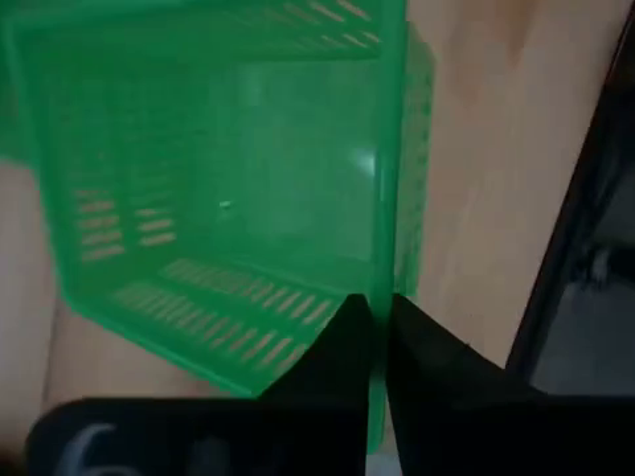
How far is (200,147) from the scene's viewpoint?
23.3 centimetres

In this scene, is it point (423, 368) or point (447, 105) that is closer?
point (423, 368)

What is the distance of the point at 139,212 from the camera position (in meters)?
0.214

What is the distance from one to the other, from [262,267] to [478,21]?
0.206 m

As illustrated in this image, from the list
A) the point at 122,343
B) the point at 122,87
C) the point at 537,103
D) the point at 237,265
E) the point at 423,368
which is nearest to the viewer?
the point at 423,368

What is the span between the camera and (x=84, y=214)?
0.195m

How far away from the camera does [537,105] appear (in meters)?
0.272

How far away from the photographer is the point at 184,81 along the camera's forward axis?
0.222 m

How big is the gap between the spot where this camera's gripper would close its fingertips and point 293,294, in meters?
0.102

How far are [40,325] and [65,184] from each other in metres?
0.193

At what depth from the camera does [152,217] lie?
219 mm

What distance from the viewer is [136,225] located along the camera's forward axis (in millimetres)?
214

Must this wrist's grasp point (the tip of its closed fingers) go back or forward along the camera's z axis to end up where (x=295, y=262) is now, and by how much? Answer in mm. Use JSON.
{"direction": "forward", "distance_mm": 110}

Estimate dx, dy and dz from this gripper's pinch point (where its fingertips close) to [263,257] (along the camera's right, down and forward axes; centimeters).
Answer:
(-4.3, -1.0, 11.8)

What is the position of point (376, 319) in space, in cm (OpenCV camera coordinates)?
(1.3, 1.7, 9.1)

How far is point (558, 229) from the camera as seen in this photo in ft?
0.924

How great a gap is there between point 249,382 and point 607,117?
27.2 centimetres

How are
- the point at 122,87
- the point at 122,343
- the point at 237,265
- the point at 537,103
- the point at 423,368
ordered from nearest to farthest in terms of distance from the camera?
the point at 423,368 → the point at 122,87 → the point at 237,265 → the point at 537,103 → the point at 122,343

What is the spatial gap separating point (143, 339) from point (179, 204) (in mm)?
79

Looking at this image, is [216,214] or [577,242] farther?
[577,242]

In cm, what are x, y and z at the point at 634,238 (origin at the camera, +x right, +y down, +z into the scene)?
(21.4, 0.0, 27.6)

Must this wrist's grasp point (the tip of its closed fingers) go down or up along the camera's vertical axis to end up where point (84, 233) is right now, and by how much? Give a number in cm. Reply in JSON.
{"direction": "up", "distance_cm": 2.2}

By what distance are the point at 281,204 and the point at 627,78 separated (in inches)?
8.46

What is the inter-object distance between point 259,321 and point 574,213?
22.5 cm

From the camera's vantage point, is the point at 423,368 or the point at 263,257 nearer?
the point at 423,368

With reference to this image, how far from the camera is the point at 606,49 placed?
26.2 centimetres

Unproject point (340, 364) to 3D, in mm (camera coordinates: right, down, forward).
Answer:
(4, 20, 68)
